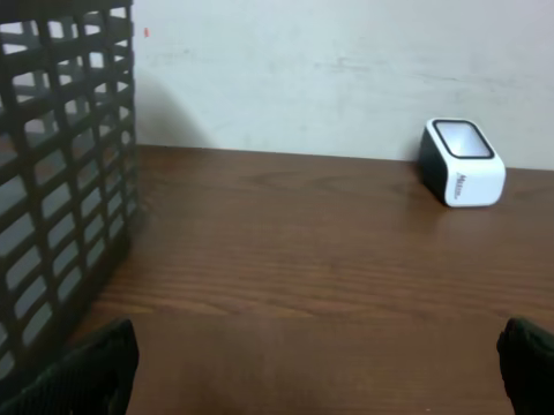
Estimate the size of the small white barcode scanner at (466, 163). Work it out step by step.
True span ≈ 11.7 cm
Endpoints: (418, 163), (502, 163)
Span in pixels = 502 - 418 = 84 px
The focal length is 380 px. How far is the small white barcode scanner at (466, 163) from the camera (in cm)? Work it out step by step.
Depth = focal length * true span / span in pixels = 380 * 11.7 / 84 = 52.9 cm
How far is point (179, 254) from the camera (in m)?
0.378
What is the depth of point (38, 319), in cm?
23.2
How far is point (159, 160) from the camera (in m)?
0.553
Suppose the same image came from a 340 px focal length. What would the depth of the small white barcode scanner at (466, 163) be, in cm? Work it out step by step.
Depth = focal length * true span / span in pixels = 340 * 11.7 / 84 = 47.4 cm
